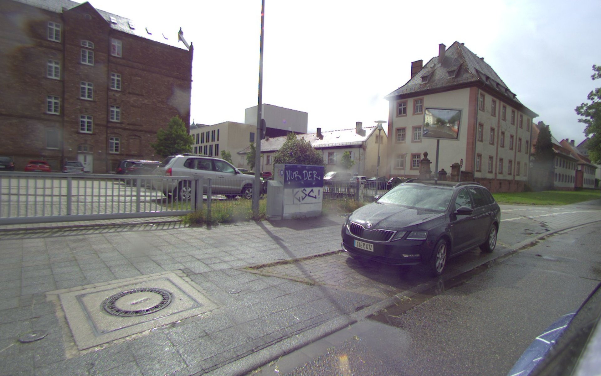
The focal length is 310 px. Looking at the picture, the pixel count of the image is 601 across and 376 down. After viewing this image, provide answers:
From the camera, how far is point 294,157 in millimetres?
12671

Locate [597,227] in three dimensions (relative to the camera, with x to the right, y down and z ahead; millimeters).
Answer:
(10491, 1431, 10847)

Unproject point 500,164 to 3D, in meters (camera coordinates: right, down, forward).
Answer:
(25.56, -2.43, 38.91)

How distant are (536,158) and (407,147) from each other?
36.6 meters

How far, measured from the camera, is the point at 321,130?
5614 centimetres

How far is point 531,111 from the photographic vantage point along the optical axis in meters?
45.8

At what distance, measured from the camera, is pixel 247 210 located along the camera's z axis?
901cm

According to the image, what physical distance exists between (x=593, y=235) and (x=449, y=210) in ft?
23.2

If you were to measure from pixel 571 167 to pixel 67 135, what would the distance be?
92342 mm

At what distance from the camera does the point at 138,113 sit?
40182 millimetres

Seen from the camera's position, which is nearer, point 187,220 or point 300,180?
point 187,220

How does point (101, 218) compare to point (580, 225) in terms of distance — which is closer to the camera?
point (101, 218)

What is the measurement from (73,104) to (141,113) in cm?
719

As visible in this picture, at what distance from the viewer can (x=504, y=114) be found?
3927 cm

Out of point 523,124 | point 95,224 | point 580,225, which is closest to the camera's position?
point 95,224

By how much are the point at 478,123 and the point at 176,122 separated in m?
34.1

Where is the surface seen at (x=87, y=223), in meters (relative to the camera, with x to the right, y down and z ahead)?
(-4.66, 0.84, 6.93)

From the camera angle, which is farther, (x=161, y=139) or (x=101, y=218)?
(x=161, y=139)

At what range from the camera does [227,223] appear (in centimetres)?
814

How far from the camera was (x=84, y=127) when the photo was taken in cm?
3632

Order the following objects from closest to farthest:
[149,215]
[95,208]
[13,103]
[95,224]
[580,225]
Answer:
1. [95,224]
2. [149,215]
3. [95,208]
4. [580,225]
5. [13,103]

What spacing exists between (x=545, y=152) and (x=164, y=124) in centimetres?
6579

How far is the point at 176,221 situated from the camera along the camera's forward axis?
26.0ft
